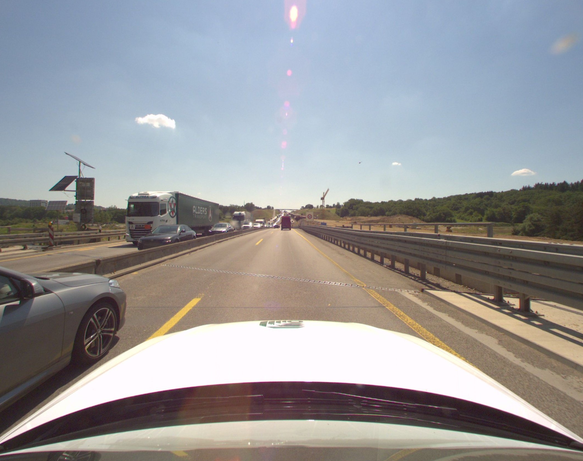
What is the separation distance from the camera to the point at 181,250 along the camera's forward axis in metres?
12.1

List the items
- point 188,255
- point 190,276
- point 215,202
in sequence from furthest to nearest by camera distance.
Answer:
point 215,202
point 188,255
point 190,276

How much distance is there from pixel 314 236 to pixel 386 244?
675 inches

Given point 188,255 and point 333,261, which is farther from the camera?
point 188,255

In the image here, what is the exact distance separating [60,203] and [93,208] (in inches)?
135

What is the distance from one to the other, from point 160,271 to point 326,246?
1057 cm

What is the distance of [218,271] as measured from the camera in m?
8.31

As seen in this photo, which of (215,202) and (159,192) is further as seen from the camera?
(215,202)

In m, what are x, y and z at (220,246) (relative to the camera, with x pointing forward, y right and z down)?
(16.44, -4.47, 0.97)

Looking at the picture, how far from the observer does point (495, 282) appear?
461 centimetres

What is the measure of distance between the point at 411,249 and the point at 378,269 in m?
1.46

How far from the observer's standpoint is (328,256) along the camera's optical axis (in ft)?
39.1

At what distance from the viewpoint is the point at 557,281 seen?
11.9 ft

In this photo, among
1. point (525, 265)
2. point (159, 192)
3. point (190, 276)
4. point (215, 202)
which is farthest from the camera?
point (215, 202)

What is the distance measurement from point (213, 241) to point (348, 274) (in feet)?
38.9

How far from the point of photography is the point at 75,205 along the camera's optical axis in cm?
1920

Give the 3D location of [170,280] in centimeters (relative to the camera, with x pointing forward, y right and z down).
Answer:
(690, -318, 127)

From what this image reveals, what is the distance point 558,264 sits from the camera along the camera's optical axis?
144 inches

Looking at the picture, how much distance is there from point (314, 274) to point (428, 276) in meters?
3.15

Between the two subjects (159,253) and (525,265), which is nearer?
(525,265)

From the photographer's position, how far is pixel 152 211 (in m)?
20.1

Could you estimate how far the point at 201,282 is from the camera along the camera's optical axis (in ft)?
21.5

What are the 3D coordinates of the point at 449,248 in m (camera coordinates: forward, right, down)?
(5.93, 3.35, 0.37)
